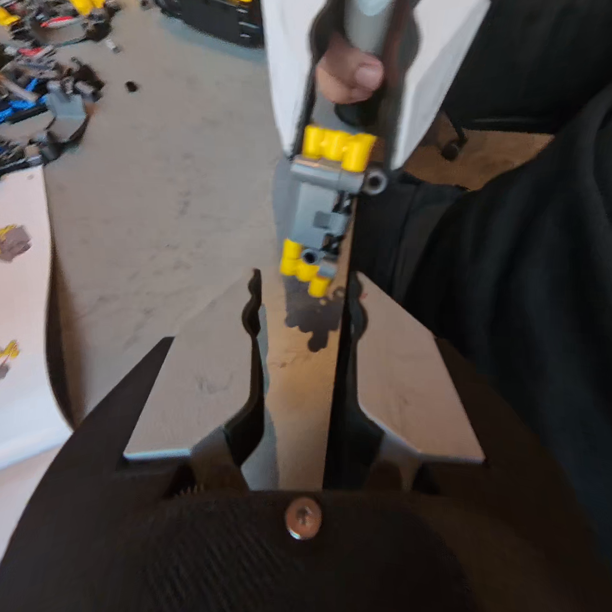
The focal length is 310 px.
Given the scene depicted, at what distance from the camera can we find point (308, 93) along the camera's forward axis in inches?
3.88

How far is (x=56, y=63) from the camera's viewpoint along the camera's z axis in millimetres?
234

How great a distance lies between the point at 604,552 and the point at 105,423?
0.20 metres

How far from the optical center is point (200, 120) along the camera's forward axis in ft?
0.74

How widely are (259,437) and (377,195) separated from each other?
314 mm

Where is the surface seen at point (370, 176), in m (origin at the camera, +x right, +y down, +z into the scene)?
(0.022, -0.043, 0.102)

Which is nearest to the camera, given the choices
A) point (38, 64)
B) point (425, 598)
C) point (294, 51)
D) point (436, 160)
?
point (425, 598)

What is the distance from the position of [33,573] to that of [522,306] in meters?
0.19

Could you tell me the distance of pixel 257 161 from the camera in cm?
21.3

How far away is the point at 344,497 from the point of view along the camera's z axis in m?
0.05

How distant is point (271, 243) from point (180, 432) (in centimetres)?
13.9

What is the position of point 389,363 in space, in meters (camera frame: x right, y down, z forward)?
(0.023, 0.016, 0.084)

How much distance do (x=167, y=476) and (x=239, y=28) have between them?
0.31 metres

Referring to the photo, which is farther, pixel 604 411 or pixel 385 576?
pixel 604 411

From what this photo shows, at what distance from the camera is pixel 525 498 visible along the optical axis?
0.184 feet

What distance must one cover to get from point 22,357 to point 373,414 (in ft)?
0.54

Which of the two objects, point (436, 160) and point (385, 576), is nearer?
point (385, 576)

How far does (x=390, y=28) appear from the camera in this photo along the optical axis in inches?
6.16

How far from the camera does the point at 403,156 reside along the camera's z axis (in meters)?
0.10

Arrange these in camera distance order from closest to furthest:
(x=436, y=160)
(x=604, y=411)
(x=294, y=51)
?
(x=294, y=51)
(x=604, y=411)
(x=436, y=160)

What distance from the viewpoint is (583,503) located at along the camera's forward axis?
0.13 m

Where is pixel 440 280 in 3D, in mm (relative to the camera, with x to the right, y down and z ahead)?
(100, -19, 228)

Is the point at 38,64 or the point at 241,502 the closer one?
the point at 241,502
